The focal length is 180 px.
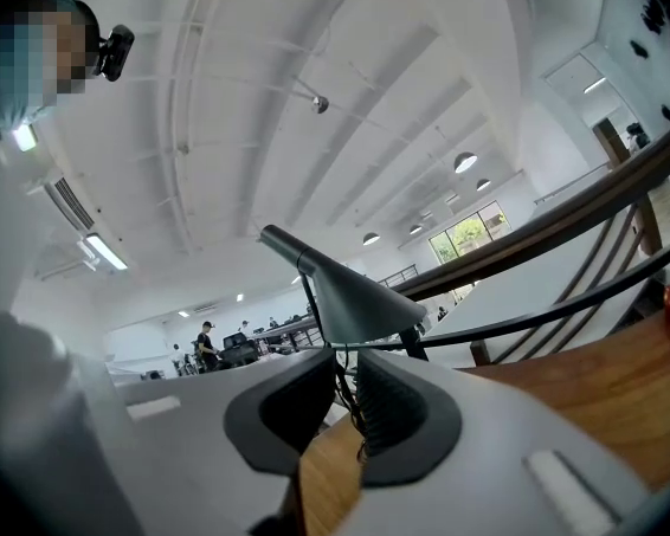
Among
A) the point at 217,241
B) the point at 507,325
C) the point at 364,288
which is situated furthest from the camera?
the point at 217,241

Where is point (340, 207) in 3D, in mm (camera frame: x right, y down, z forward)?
(155, -1901, 5455)

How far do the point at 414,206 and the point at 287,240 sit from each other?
270.93 inches

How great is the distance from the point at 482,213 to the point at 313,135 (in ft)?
19.30

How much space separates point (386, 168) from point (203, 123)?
4.09 m

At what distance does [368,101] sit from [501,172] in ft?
15.39

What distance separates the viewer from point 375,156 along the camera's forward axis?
3.96 m

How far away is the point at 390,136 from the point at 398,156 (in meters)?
0.62

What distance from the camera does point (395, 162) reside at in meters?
4.09

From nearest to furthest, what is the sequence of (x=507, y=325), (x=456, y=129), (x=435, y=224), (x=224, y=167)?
(x=507, y=325), (x=224, y=167), (x=456, y=129), (x=435, y=224)

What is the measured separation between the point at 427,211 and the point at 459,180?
1565 millimetres

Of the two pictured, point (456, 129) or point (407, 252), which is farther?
point (407, 252)

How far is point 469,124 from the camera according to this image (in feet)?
9.99

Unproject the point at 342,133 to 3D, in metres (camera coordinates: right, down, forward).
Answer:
(0.120, -2.711, 3.081)

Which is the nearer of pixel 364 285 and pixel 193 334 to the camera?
pixel 364 285

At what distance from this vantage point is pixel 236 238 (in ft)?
15.86

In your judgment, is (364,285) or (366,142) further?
(366,142)

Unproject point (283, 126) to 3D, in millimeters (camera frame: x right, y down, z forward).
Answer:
(-873, -2304, 2419)

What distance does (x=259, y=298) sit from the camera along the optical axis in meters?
5.59

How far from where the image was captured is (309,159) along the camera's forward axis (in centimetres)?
343.6

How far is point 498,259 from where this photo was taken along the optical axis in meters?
0.35

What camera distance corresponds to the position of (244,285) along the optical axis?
4.71m

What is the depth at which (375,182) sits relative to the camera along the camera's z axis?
4704 millimetres
